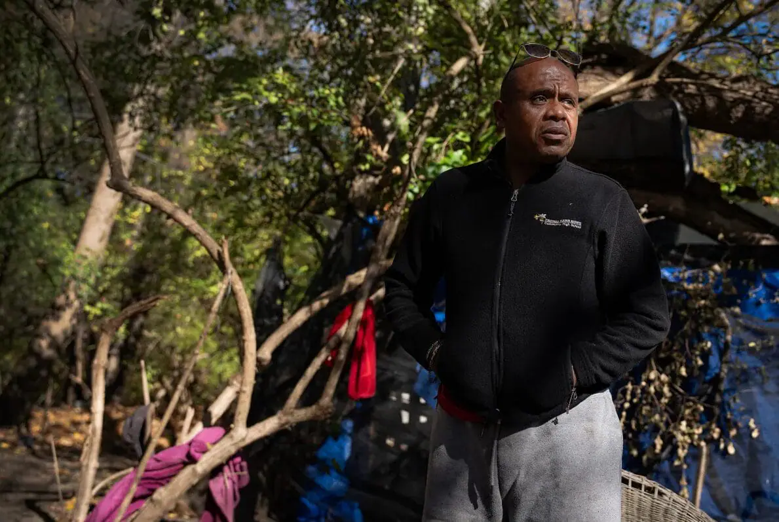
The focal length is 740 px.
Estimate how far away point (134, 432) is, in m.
4.145
